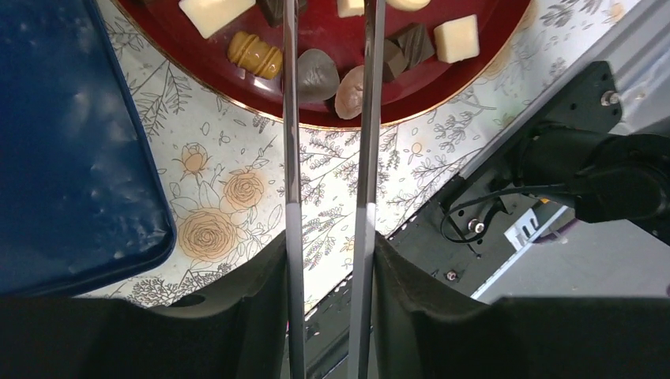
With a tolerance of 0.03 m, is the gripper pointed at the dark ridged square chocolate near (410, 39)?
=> no
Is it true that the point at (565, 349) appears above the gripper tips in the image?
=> No.
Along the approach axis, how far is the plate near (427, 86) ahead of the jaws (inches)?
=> 5.6 in from the fingertips.
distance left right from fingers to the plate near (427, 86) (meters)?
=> Around 0.070 m right.
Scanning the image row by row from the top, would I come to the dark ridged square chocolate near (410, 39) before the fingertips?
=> Yes.
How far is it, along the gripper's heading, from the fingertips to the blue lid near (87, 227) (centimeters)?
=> 3.8 cm in the pointing direction.
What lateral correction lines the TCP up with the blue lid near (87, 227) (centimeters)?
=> Roughly 15.5 cm left for the blue lid near (87, 227).
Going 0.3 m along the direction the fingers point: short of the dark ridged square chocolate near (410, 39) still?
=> no
